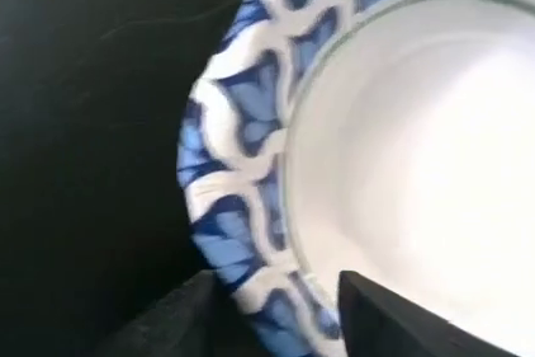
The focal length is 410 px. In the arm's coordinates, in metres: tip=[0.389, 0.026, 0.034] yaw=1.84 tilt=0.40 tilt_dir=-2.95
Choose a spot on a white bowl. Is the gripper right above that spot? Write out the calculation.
White bowl: at (440, 174)
Where the gripper would land: (278, 287)
Offset right in the picture: about 0.058 m
Offset up in the picture: about 0.035 m
Picture right, in the arm's axes = (cos(yaw), sin(yaw)) = (cos(1.84), sin(1.84)) = (-0.266, 0.964)
Picture up, in the arm's axes = (-sin(yaw), cos(yaw)) = (-0.964, -0.266)
Move = offset right * picture right + offset up * picture up = 0.058 * (-0.266, 0.964) + 0.035 * (-0.964, -0.266) = (-0.049, 0.047) m
Goal = tip + move = (0.389, 0.026) + (-0.049, 0.047) = (0.340, 0.073) m
Distance to move = sqrt((-0.049)^2 + 0.047^2) = 0.068 m
Lined up (within 0.02 m)? 0.068 >= 0.02, so no
